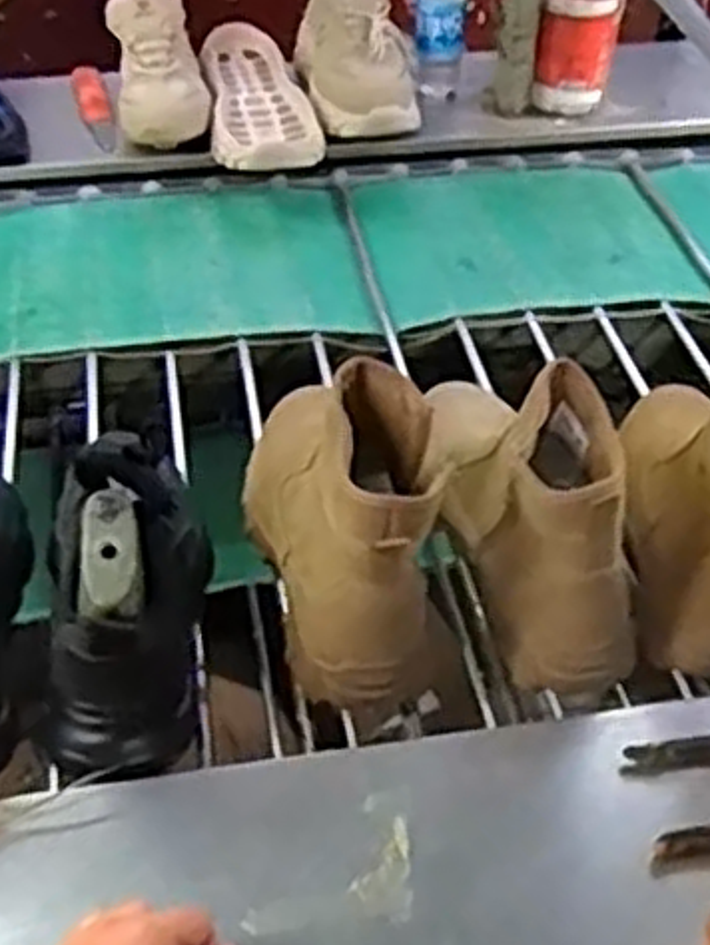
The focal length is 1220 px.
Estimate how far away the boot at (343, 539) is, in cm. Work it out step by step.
Edges: (356, 355), (361, 725)
True size ≈ 25.4 cm
Apparent size = √((361 - 356)² + (725 - 355)²) = 370 px
Depth = focal length × true size / apparent size = 1220 × 25.4 / 370 = 83.8 cm
